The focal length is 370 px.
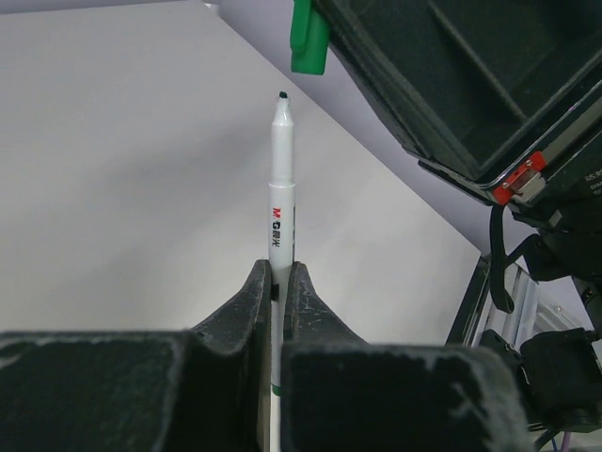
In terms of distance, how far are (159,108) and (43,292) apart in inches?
11.04

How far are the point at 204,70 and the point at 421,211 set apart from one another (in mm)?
421

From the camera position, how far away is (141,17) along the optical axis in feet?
1.909

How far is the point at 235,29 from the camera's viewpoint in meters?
0.730

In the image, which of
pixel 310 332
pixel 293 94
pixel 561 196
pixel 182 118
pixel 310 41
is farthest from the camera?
pixel 293 94

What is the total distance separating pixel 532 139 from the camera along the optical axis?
0.116 m

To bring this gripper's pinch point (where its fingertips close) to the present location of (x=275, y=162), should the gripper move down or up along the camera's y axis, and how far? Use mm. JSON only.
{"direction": "up", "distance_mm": 41}

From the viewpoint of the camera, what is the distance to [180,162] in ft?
1.490

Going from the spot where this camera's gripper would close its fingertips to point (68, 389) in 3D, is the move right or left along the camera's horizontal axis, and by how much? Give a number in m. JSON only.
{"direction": "left", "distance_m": 0.021}

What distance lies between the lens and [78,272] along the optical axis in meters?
0.332

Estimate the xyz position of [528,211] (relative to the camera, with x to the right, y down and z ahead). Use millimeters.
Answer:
(107, -8, 172)

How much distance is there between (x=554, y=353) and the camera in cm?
36.1

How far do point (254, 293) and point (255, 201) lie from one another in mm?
371

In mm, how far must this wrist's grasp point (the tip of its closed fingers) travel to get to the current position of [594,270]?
154

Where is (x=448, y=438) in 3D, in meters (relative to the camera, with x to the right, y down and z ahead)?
(0.012, 0.017, 0.029)

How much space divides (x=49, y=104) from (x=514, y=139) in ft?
1.569

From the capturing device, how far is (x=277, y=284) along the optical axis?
0.141 metres

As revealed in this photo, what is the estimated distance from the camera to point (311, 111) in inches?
25.41

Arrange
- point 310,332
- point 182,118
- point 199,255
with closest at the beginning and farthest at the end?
point 310,332, point 199,255, point 182,118

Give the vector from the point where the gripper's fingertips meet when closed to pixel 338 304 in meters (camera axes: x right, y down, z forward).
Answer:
(0.044, 0.072, 0.289)

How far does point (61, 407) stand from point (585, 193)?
18.4cm

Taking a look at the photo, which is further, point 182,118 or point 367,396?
point 182,118

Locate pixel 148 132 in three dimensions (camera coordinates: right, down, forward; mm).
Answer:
(-190, -120, 458)

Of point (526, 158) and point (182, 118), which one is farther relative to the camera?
point (182, 118)

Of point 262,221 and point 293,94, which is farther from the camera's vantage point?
point 293,94

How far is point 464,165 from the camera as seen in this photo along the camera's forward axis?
11.9cm

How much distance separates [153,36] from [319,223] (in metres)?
0.393
